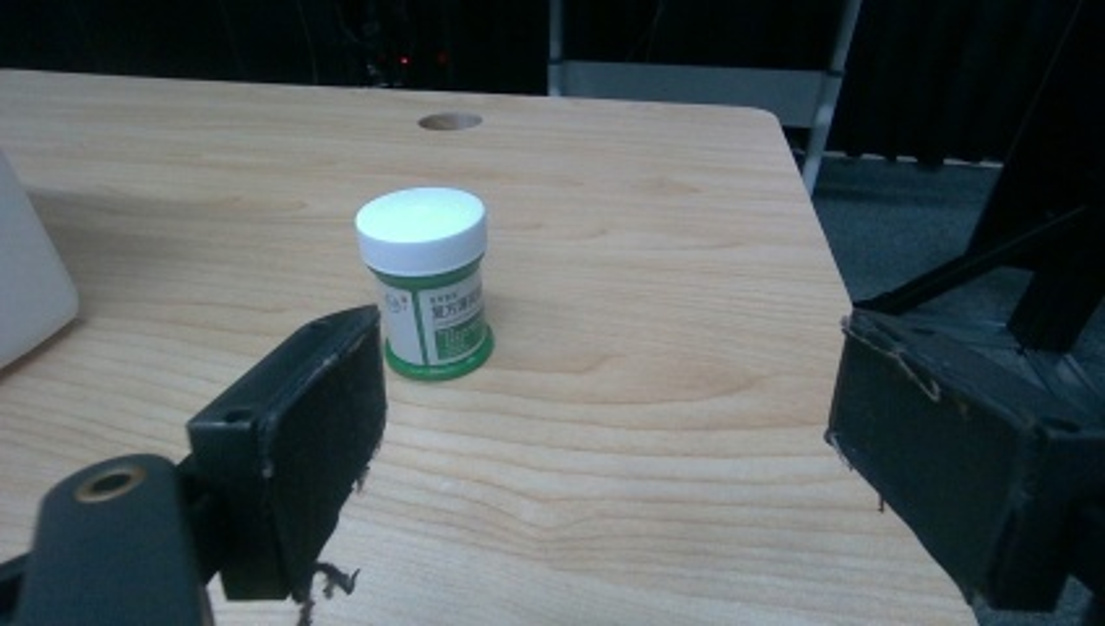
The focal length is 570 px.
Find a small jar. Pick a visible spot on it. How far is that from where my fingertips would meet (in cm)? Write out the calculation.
Where the fingertips would meet: at (596, 345), depth: about 11.2 cm
Small jar: at (420, 225), depth: about 17.2 cm
Forward = object depth - fingertip depth = 17.2 - 11.2 = 6.0 cm
Right of the fingertips: about -4.8 cm
Down from the fingertips: about -3.3 cm
Total distance = sqrt(forward^2 + right^2 + down^2) = sqrt(6.0^2 + (-4.8)^2 + (-3.3)^2) = 8.4 cm
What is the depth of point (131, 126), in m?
0.432
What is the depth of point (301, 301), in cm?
23.5
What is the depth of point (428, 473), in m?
0.162
